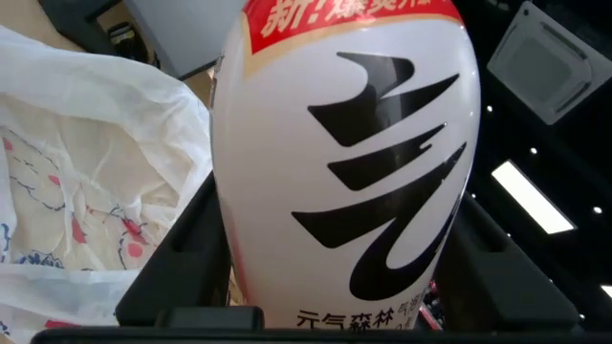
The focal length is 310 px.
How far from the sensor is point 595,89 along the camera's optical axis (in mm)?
2215

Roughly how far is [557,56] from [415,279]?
9.902 ft

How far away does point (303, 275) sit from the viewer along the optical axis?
72mm

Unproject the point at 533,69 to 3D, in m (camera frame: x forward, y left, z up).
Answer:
(2.506, -1.844, 0.825)

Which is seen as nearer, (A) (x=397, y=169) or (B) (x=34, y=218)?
(A) (x=397, y=169)

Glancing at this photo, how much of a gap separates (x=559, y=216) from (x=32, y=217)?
406.0 centimetres

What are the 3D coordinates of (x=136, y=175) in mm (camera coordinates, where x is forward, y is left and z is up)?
(413, 223, -5)

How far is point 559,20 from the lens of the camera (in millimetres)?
2216

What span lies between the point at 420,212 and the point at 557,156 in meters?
3.568

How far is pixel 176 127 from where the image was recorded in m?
0.416

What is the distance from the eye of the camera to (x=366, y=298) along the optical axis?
7.5cm

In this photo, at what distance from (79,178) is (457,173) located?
0.377m

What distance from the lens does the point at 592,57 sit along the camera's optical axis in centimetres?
212.6

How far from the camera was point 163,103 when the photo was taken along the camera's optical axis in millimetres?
406

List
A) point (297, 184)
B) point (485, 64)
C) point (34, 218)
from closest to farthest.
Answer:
point (297, 184), point (34, 218), point (485, 64)

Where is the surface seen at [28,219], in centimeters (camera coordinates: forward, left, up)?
(24.2, 21.5, -3.7)

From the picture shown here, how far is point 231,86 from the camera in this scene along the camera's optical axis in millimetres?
64

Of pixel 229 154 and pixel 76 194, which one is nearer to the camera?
pixel 229 154

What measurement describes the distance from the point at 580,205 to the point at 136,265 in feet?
12.349

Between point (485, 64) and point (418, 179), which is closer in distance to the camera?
point (418, 179)

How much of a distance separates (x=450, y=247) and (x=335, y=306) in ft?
0.117

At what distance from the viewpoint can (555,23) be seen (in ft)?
7.244

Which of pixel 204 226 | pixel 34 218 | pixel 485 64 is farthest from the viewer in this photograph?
pixel 485 64
